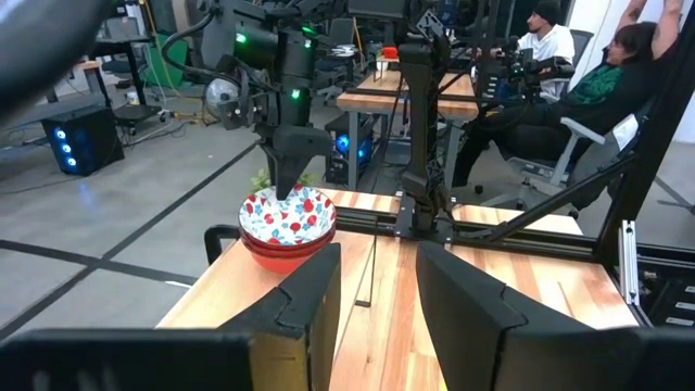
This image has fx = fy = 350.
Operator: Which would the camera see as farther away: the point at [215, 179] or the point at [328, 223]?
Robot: The point at [215, 179].
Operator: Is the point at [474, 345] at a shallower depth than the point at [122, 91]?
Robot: Yes.
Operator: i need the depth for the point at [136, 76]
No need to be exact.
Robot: 417 centimetres.
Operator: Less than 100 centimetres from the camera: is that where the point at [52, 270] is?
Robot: No.
